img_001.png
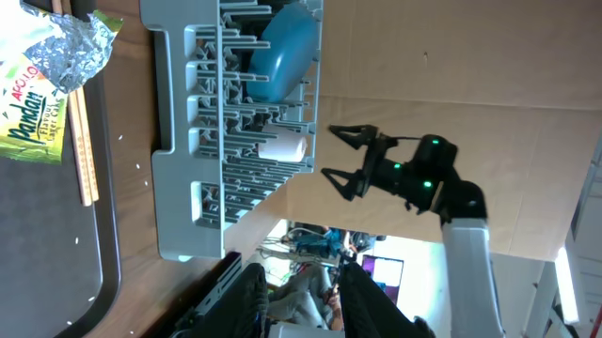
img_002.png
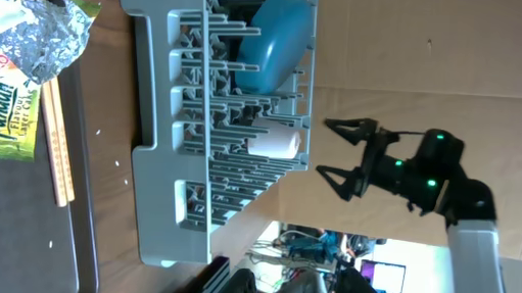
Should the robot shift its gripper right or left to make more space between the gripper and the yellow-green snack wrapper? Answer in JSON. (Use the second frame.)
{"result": "right"}
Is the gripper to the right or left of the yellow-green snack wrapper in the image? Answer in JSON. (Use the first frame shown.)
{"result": "right"}
